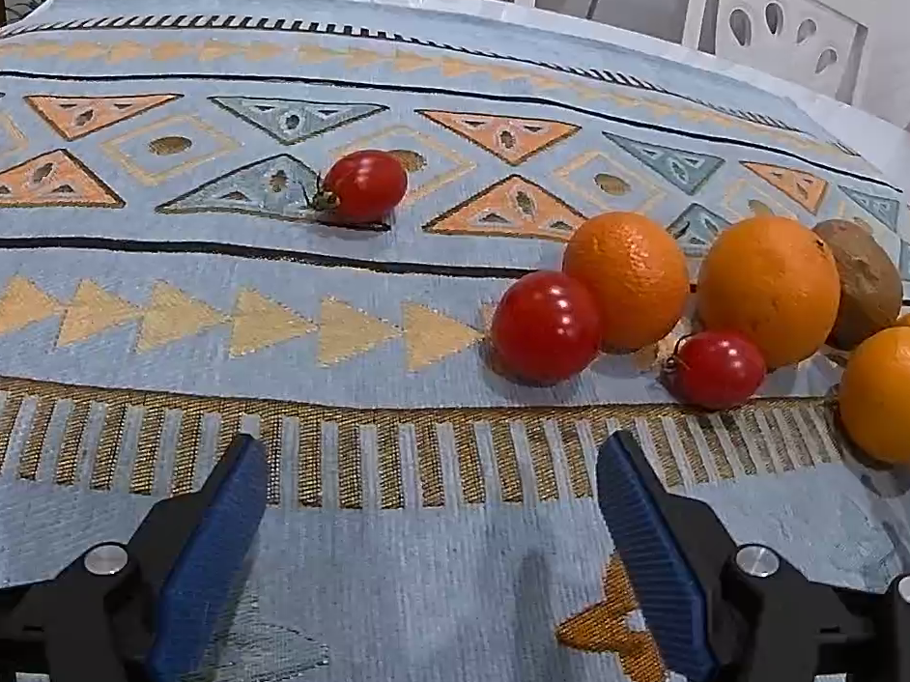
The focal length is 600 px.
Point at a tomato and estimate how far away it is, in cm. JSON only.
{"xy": [543, 334], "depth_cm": 16.5}
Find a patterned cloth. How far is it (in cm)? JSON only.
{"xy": [71, 269], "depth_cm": 17.2}
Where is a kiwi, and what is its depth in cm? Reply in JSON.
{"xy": [870, 282], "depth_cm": 20.3}
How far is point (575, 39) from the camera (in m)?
0.460
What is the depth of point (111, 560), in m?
0.069
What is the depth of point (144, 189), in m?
0.208
